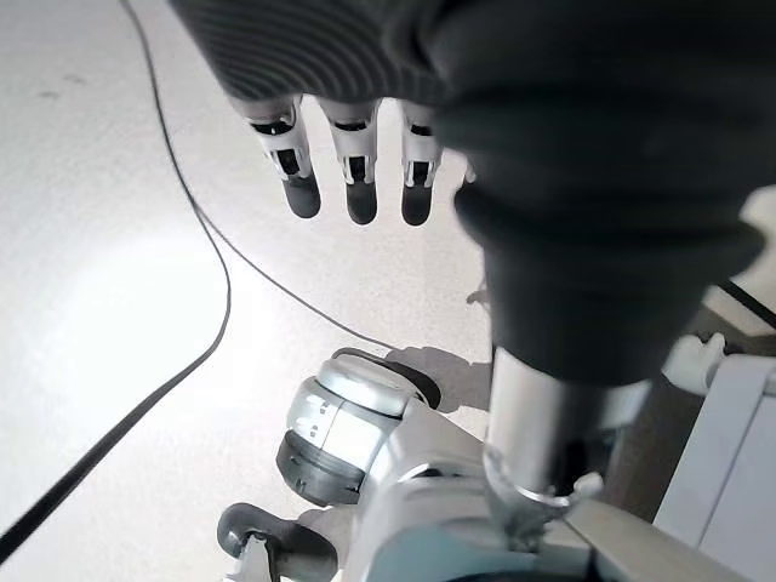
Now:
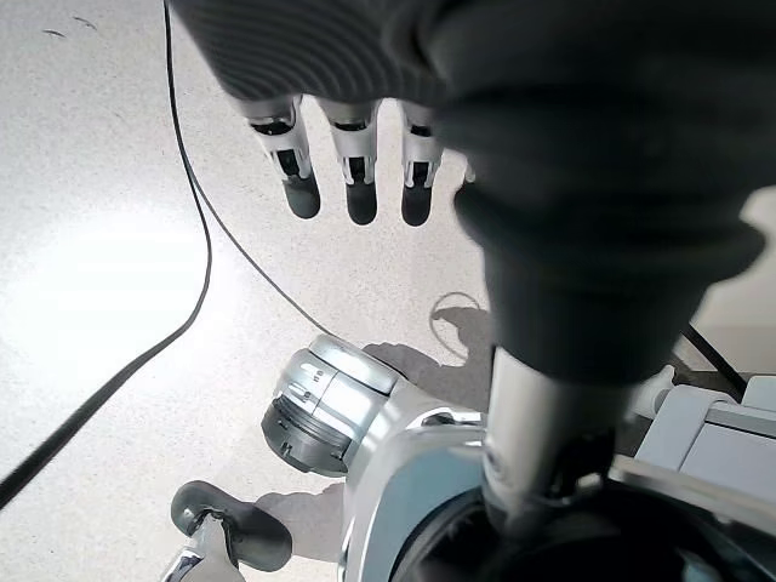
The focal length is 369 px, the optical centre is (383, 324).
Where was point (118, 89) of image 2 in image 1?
[119, 136]
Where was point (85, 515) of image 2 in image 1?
[139, 545]
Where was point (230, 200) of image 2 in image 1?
[237, 226]
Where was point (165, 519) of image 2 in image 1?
[212, 543]
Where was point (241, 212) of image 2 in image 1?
[249, 237]
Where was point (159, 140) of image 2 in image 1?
[163, 179]
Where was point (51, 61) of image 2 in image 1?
[56, 120]
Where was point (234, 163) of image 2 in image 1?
[236, 189]
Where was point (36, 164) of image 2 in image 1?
[55, 219]
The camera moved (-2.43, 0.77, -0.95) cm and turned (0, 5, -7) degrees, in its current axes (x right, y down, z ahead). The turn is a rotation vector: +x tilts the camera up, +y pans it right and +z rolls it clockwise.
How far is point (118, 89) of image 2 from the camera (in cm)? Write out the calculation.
Same point in image 1: (119, 136)
Lens distortion: small
With the camera's turn undone = (119, 136) rotated by (0, -5, 7) degrees = (95, 88)
Parallax in x = 95 - 118 = -23 px
Pixels from centre = 95 - 383 = -288 px
Depth = (focal length · move right - pixels from centre · move ahead) / parallax = (369 · (-2.43) - (-288) · (-0.95)) / (-23) = (-896.67 - 273.6) / (-23) = -1170.27 / (-23) = 50.9 cm
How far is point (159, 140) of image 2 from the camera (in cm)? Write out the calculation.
Same point in image 1: (163, 179)
Lens distortion: small
With the camera's turn undone = (163, 179) rotated by (0, -5, 7) degrees = (138, 142)
Parallax in x = 138 - 159 = -21 px
Pixels from centre = 138 - 383 = -245 px
Depth = (focal length · move right - pixels from centre · move ahead) / parallax = (369 · (-2.43) - (-245) · (-0.95)) / (-21) = (-896.67 - 232.75) / (-21) = -1129.42 / (-21) = 53.8 cm
